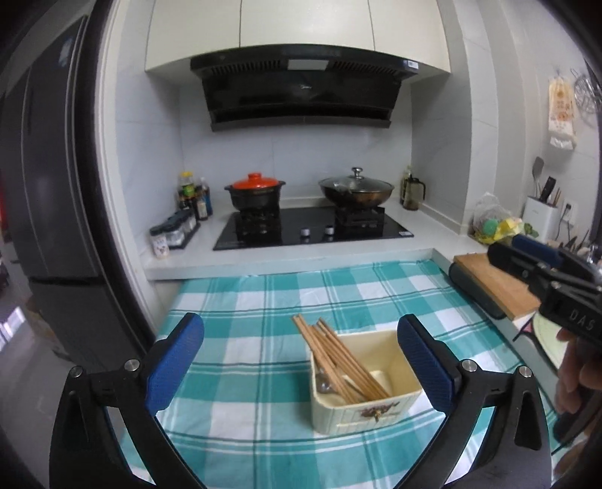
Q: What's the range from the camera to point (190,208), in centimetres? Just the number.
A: 94.8
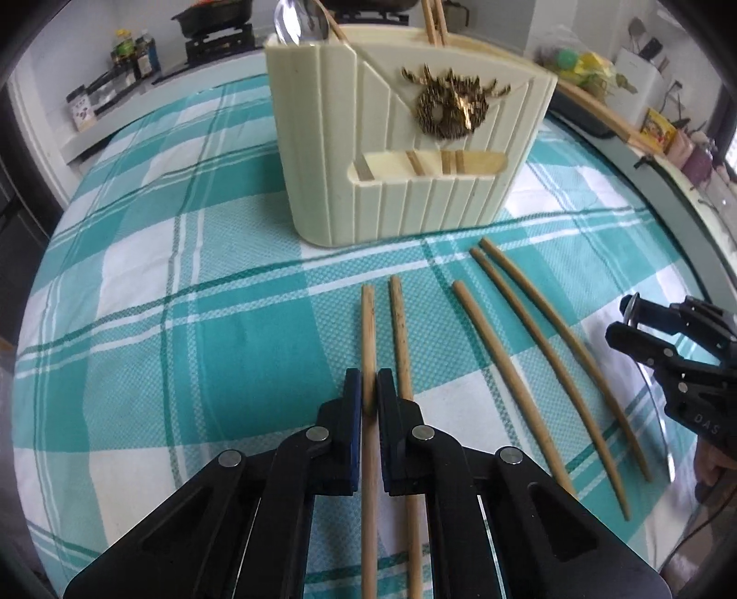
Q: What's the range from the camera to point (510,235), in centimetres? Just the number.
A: 19.3
